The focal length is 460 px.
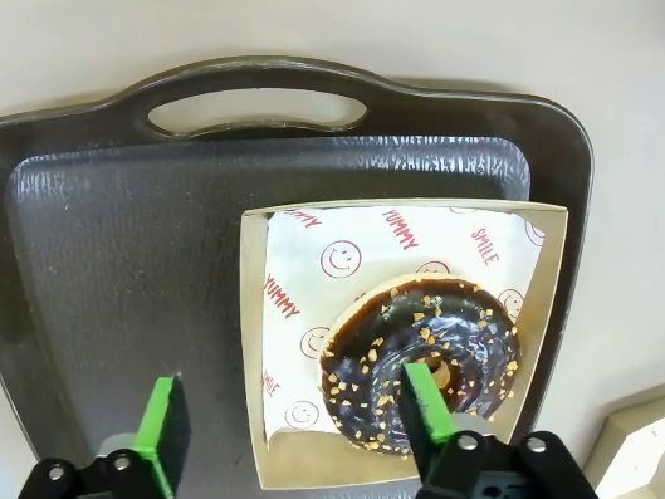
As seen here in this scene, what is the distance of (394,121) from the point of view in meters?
0.179

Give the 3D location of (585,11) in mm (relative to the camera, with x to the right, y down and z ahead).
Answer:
(128, -117, 181)

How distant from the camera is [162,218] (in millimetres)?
191

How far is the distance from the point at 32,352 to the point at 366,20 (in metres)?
0.231

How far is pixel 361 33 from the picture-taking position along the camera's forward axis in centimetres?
17.6

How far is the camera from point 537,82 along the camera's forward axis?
0.192 m

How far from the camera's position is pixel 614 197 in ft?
0.719

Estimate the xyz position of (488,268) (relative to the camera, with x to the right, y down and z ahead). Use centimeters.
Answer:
(7.4, 0.9, 20.8)

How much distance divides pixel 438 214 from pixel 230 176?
0.300 ft

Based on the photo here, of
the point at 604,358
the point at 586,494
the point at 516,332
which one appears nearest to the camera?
the point at 586,494

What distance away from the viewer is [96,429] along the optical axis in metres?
0.230

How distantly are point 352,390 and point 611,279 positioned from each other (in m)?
0.171

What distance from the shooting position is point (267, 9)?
0.550ft

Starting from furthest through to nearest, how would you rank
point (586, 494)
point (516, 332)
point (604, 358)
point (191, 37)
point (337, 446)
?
1. point (604, 358)
2. point (337, 446)
3. point (516, 332)
4. point (191, 37)
5. point (586, 494)

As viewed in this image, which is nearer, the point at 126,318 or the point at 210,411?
the point at 126,318

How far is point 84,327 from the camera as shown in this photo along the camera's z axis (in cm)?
20.4

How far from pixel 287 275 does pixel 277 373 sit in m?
0.049

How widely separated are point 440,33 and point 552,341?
156mm

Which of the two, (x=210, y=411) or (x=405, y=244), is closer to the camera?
(x=405, y=244)

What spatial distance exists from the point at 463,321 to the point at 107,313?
16.6cm

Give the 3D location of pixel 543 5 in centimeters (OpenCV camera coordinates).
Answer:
(10.2, -11.4, 17.9)

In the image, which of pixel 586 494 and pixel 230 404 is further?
pixel 230 404

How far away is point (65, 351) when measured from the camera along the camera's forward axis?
0.683ft
